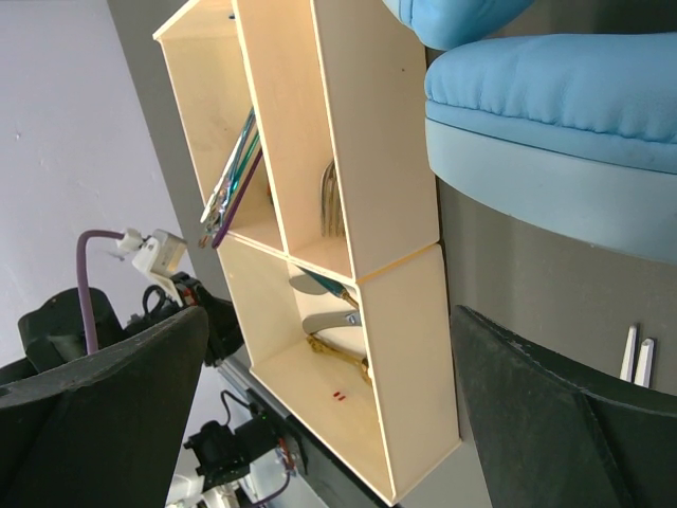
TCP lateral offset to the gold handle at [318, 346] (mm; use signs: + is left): +16
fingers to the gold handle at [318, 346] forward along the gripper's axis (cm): 12.8
